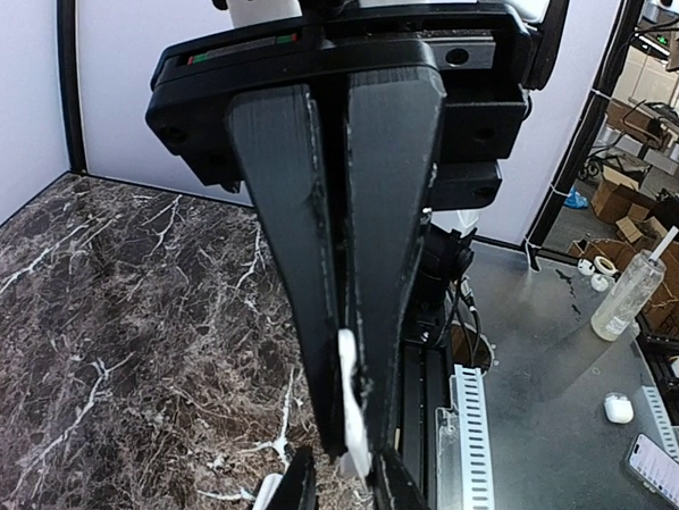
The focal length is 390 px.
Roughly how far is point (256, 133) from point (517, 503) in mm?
453

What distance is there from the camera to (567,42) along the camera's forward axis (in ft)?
1.64

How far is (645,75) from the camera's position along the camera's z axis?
121.02 inches

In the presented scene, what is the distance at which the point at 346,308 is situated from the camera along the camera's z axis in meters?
0.08

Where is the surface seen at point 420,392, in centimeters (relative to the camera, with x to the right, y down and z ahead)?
(10.0, 16.8, 45.1)

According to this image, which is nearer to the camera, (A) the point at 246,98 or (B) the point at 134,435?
(A) the point at 246,98

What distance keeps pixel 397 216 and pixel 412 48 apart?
0.04 m

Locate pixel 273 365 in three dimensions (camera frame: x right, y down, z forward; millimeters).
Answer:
(-79, 131, 447)

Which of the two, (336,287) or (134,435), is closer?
(336,287)

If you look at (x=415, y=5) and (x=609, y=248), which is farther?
(x=609, y=248)

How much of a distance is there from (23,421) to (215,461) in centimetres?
22.8

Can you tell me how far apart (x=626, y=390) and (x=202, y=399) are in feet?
2.06

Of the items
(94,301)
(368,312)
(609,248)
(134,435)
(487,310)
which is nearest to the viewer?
(368,312)

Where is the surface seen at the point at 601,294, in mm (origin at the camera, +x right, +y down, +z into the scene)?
(544, 83, 682)

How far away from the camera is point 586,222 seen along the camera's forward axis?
289.7cm

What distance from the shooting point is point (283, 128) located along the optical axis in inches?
3.09

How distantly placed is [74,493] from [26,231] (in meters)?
0.48

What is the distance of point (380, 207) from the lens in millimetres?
75

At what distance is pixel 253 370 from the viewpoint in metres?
0.44

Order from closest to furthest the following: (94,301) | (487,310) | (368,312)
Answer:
(368,312)
(94,301)
(487,310)

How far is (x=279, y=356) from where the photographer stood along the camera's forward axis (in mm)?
459

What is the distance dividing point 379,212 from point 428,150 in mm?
16

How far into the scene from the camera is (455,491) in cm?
34.9
